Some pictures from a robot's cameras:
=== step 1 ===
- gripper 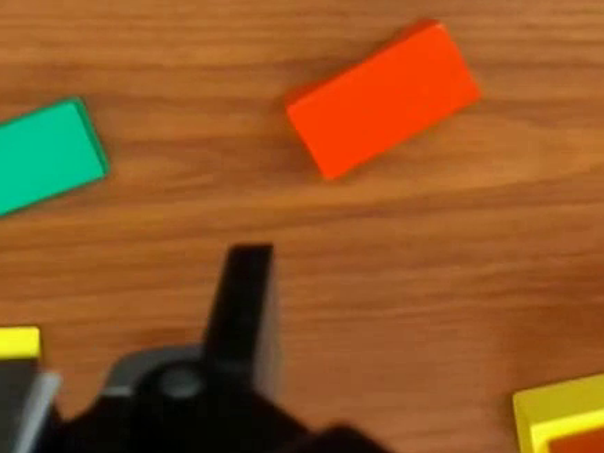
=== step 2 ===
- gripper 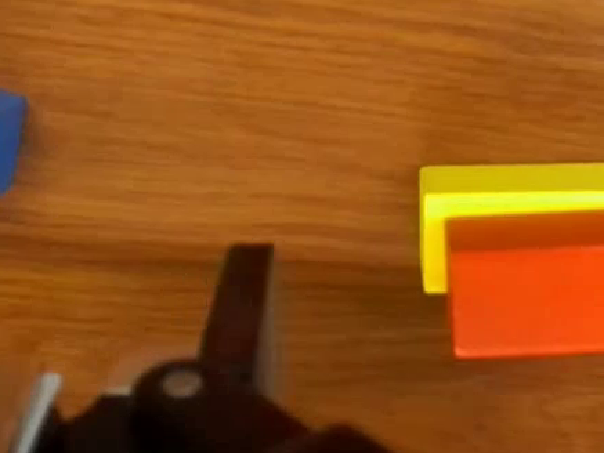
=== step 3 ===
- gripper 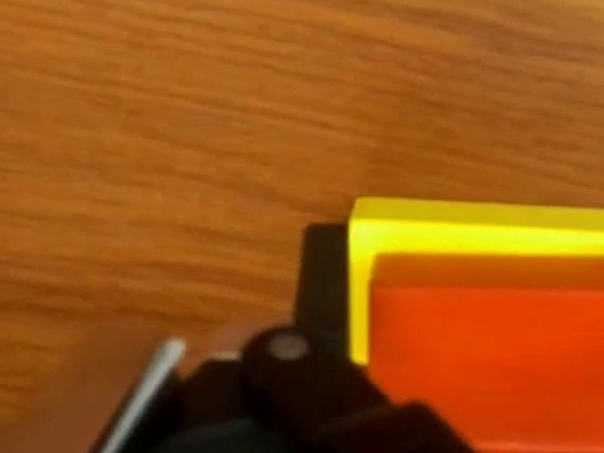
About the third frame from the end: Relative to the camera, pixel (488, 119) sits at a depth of 378 mm.
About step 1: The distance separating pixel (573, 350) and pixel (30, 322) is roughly 212 mm.
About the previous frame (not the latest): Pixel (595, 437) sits 337 mm from the camera.
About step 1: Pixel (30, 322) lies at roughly 395 mm from the camera.
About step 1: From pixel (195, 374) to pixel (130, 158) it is 269 mm.
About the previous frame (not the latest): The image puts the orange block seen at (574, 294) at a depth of 260 mm.
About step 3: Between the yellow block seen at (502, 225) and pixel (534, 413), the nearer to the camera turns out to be pixel (534, 413).
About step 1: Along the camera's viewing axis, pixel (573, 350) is 407 mm out.
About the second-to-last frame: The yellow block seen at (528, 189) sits 283 mm from the camera.
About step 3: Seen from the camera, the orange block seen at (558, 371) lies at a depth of 167 mm.
